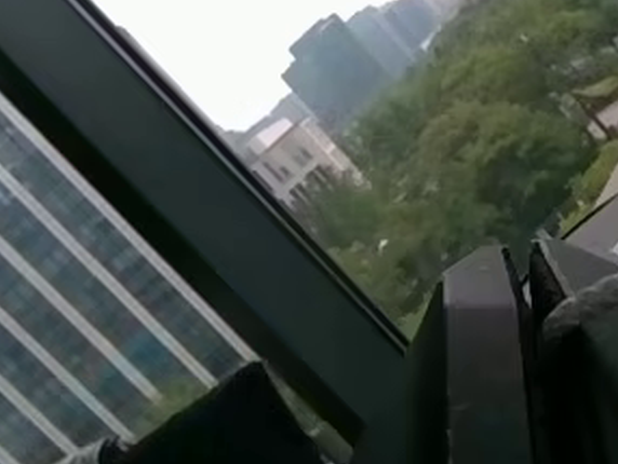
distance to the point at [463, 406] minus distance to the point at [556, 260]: -2 centimeters
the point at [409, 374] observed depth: 7 centimeters
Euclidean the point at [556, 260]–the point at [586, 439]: 3 centimeters
